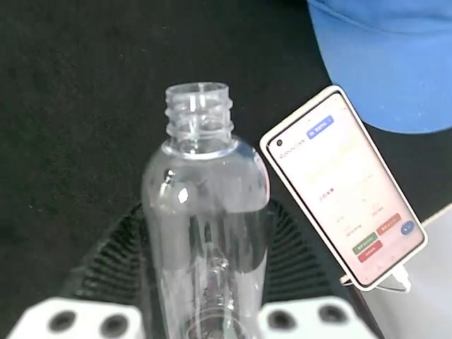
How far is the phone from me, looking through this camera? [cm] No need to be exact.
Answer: 25 cm
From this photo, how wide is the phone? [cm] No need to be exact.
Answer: 8 cm
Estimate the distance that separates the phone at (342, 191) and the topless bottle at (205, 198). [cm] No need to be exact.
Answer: 18 cm
